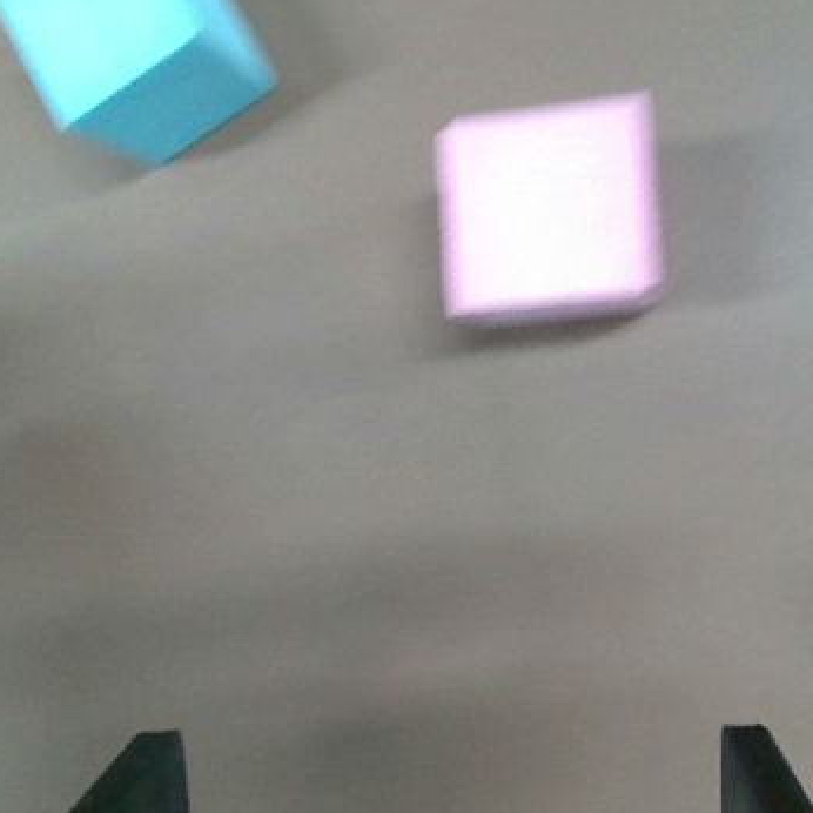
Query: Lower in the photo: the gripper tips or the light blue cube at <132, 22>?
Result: the gripper tips
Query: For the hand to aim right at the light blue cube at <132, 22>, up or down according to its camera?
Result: up
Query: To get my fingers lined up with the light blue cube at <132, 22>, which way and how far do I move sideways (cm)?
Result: left: 11.4
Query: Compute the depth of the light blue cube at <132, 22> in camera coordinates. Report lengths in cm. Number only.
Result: 29.7
